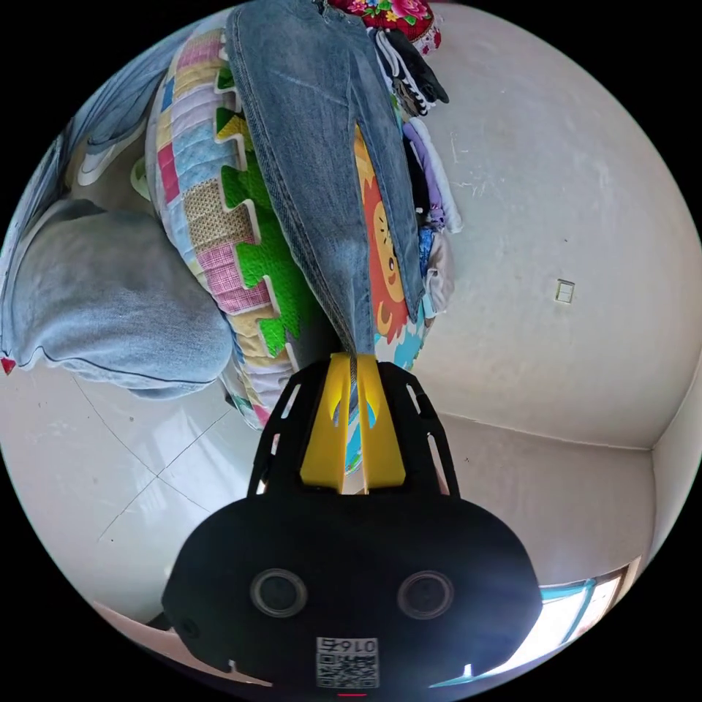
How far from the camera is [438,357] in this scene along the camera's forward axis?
4.834ft

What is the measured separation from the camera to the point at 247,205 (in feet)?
0.592

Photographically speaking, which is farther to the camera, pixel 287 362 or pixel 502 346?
pixel 502 346

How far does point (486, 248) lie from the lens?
0.908 metres

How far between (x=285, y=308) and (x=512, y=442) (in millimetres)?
1933

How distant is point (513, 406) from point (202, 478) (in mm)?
2213

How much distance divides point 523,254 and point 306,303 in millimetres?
1224

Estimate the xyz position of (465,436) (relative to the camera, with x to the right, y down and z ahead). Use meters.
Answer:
(0.921, 0.659, 1.490)

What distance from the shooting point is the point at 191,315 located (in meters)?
0.223

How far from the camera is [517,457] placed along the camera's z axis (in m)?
1.213

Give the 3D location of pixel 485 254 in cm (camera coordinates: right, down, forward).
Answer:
(73.6, -57.4, 93.1)

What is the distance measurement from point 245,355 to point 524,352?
1522 mm

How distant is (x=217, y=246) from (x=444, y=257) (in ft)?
2.808

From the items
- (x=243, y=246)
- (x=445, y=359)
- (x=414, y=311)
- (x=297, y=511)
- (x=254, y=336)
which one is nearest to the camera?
(x=297, y=511)

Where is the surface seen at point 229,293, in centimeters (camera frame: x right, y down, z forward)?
(-16.2, -8.3, 23.2)

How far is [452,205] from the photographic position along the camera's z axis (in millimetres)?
641

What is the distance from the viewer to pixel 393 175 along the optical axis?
427mm

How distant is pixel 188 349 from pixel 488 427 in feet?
6.534

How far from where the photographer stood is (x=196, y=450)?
2.789 ft

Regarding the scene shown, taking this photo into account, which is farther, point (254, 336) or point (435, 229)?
point (435, 229)

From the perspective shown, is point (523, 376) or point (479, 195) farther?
point (523, 376)

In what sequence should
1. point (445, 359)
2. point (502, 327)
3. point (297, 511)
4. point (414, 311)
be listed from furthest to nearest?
point (445, 359) → point (502, 327) → point (414, 311) → point (297, 511)

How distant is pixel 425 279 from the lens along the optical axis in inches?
31.87
